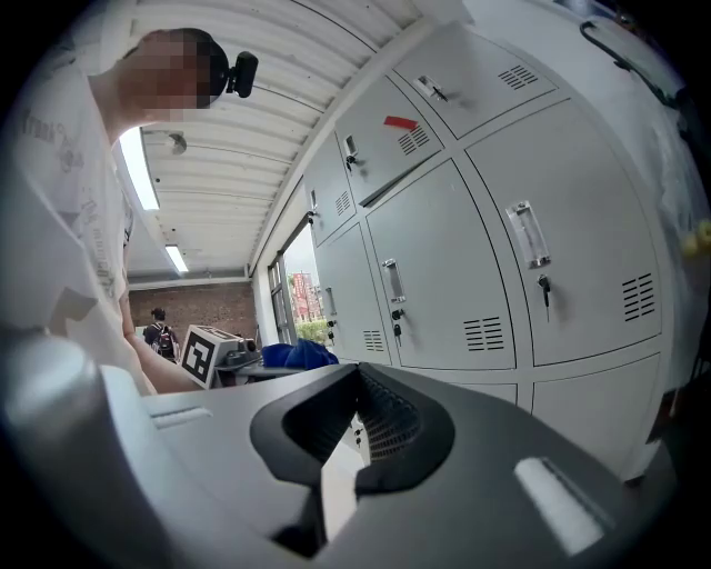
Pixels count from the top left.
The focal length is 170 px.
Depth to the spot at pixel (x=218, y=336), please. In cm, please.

18.3 centimetres.

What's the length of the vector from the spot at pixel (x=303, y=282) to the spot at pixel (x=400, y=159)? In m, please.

2.499 metres.

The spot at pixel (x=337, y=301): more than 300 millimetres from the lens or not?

Yes.

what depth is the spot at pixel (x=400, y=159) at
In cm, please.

34.2 centimetres.

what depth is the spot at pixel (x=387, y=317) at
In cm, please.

42.0 centimetres.

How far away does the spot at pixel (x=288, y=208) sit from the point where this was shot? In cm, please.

223.2 centimetres.

